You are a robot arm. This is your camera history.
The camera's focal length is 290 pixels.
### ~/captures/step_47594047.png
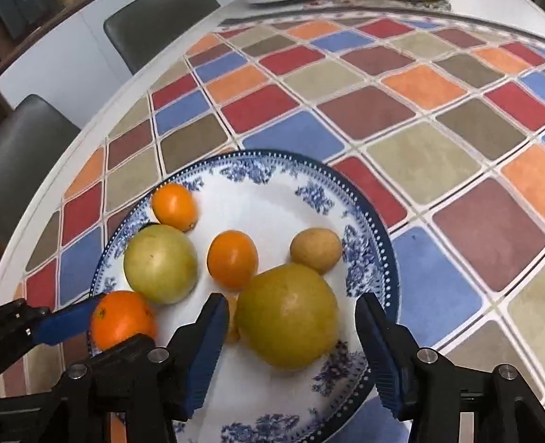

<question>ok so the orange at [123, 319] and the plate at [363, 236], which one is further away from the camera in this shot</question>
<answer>It's the plate.</answer>
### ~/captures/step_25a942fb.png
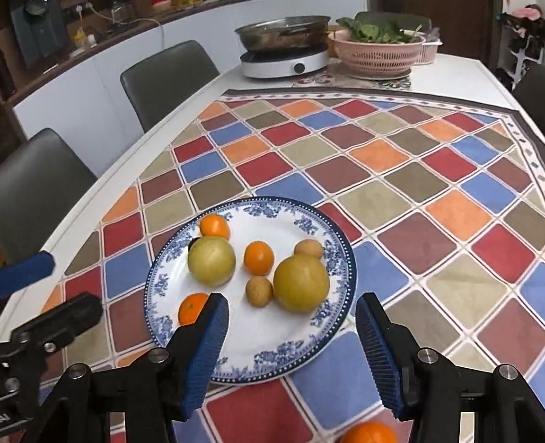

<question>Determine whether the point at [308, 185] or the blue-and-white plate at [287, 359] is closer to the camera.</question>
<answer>The blue-and-white plate at [287, 359] is nearer the lens.</answer>
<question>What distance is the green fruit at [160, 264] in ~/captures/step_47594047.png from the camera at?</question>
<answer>I'd estimate 15.5 centimetres.</answer>
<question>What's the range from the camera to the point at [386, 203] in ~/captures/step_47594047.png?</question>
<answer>It's 18.3 centimetres away.</answer>
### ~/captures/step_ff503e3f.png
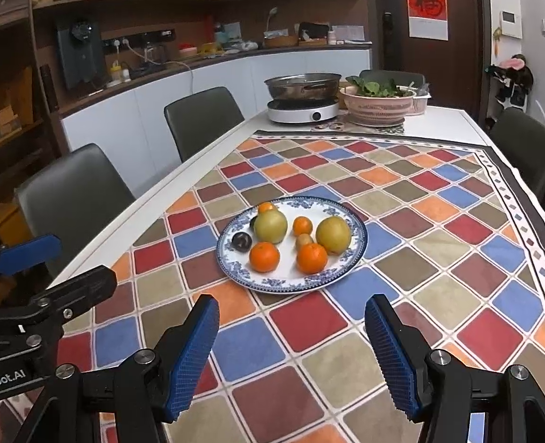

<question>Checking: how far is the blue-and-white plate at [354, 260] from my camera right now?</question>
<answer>The blue-and-white plate at [354, 260] sits about 36.5 centimetres away.</answer>
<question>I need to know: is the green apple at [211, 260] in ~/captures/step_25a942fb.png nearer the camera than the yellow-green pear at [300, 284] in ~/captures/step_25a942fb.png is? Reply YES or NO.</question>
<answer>NO.</answer>
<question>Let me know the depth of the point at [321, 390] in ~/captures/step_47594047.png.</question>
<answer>Roughly 12.5 centimetres.</answer>
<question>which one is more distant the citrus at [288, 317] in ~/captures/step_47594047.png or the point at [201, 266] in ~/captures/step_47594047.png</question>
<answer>It's the point at [201, 266] in ~/captures/step_47594047.png.</answer>
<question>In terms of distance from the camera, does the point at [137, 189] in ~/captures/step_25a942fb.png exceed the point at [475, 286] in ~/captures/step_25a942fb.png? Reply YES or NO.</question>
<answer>YES.</answer>
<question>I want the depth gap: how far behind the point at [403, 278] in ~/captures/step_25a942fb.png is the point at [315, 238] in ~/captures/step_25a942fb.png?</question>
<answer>Depth difference is 4.5 centimetres.</answer>
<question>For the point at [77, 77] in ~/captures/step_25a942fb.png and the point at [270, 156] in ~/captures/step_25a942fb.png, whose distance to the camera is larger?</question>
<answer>The point at [77, 77] in ~/captures/step_25a942fb.png sits farther back.</answer>
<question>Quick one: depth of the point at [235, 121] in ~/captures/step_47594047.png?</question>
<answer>Roughly 28.0 centimetres from the viewpoint.</answer>
